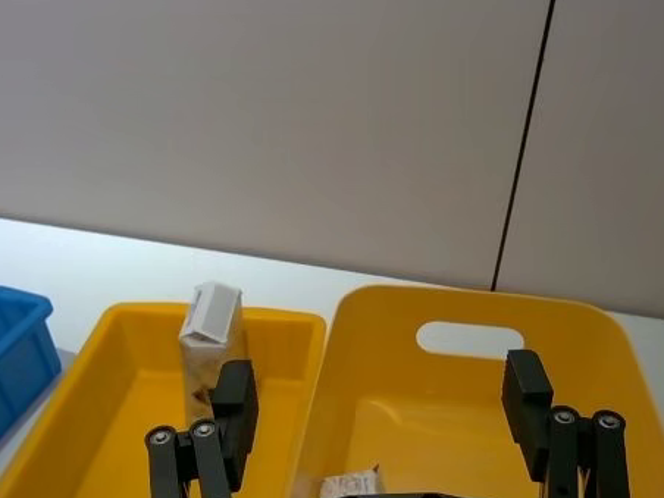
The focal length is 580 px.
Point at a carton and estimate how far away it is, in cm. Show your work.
Position in the image: (353, 484)
Opposite edges: (320, 488), (379, 479)
Apparent size = √((379 − 320)² + (488 − 479)²) = 60 px
Physical size ≈ 3.6 cm
Depth = focal length × physical size ÷ apparent size = 580 × 3.6 ÷ 60 = 34.8 cm
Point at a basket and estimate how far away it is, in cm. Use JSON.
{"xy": [576, 360], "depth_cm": 44.2}
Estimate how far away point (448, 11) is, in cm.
47.0
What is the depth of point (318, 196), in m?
0.606
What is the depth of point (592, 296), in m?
0.612
